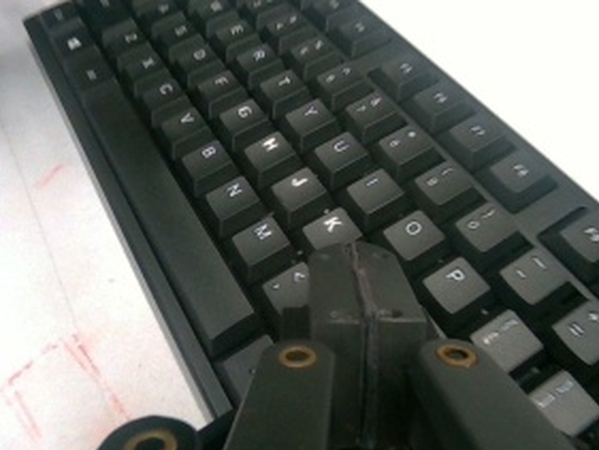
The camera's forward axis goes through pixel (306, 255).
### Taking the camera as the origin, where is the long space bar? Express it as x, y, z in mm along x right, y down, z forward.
[-25, 14, 131]

